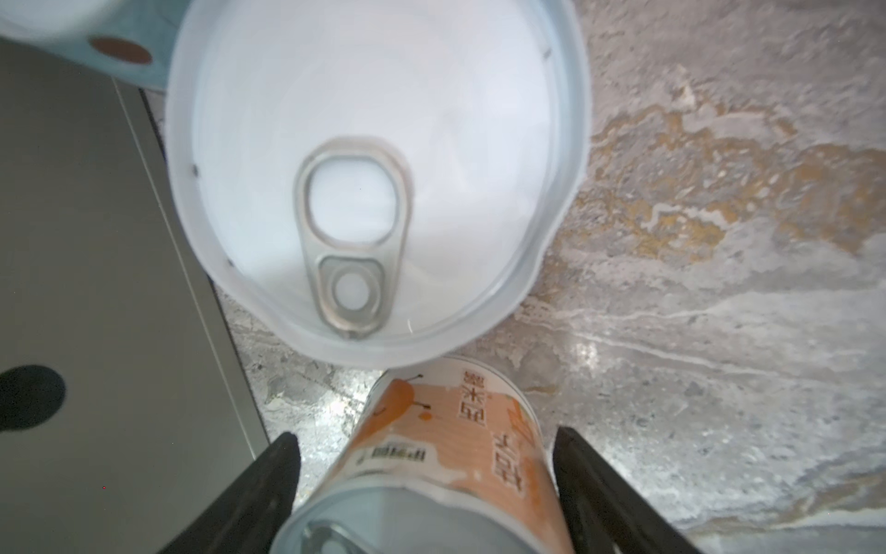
- Tell me which way, left or right, the TCP should go for the teal-labelled tin at (115, 35). Reply in plain English.
- Looks like left.
- To aim at the teal-labelled tin at (115, 35), must I shift up or down in what my camera sees? Reply in plain English.
- It's up.
- To center the gripper on the plain-lidded tin at (321, 97), go left or right? Reply in plain English.
- The answer is left.
- Approach-axis distance from fingertips to the teal-labelled tin at (115, 35), please. Reply in plain English.
- Around 0.015 m to go.
